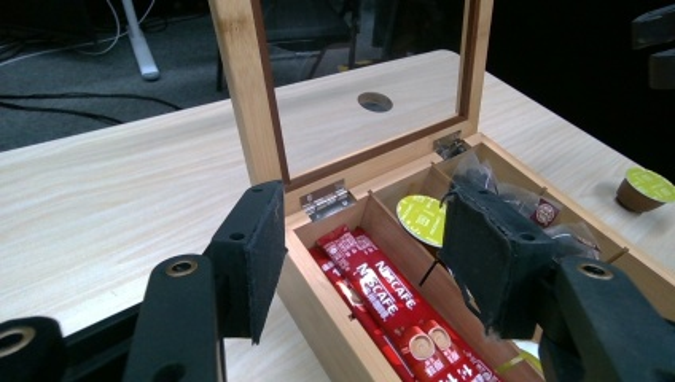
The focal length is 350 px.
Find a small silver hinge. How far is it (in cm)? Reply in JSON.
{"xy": [323, 202], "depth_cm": 24.7}
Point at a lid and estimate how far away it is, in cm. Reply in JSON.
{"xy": [322, 124], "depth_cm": 23.7}
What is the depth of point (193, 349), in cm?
4.9
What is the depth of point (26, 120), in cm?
123.4
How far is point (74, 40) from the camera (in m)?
1.59
